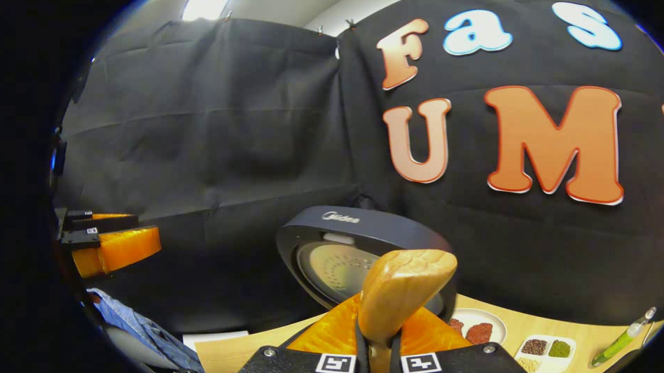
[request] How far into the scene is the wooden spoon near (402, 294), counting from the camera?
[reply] About 7 cm from the camera.
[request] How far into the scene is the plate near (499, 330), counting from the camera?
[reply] About 31 cm from the camera.
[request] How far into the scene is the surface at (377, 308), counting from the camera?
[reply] About 8 cm from the camera.
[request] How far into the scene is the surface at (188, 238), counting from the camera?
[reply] About 82 cm from the camera.
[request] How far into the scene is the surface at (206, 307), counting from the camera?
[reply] About 72 cm from the camera.
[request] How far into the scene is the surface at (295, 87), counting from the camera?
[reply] About 95 cm from the camera.
